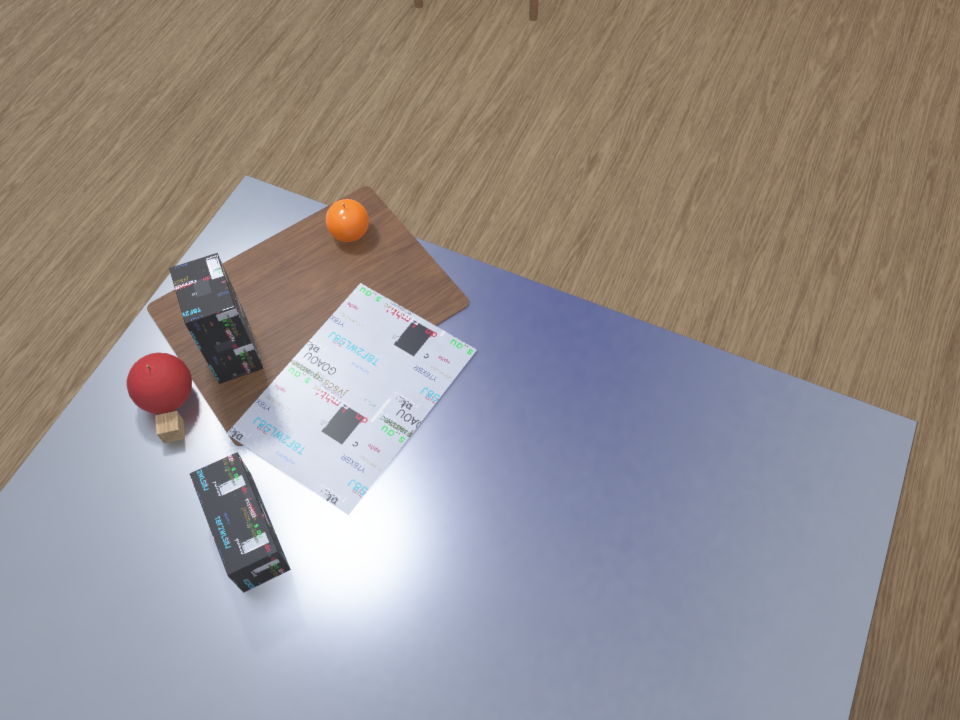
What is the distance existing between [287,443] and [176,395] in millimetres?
159

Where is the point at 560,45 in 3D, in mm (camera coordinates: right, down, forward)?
(256, -999, 2739)

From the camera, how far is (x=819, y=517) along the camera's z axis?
43.57 inches

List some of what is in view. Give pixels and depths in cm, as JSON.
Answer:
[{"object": "cube", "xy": [170, 427], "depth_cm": 114.6}]

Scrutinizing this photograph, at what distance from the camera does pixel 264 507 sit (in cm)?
110.5

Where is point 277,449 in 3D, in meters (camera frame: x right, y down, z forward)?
(-0.272, 0.120, 1.157)

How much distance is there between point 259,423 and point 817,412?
2.503 ft

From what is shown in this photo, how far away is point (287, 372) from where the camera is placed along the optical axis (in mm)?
1216

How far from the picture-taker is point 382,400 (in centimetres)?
119.2

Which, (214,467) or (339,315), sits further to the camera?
(339,315)

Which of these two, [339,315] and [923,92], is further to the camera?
[923,92]

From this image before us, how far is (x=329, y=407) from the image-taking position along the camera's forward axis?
1.188m

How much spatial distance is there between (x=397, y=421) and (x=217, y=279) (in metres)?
0.300

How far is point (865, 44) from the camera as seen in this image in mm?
2729

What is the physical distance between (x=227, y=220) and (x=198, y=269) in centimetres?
26.8

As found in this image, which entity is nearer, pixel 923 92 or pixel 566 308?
pixel 566 308

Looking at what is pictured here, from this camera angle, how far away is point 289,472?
3.742 feet

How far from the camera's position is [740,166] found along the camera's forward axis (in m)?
2.482
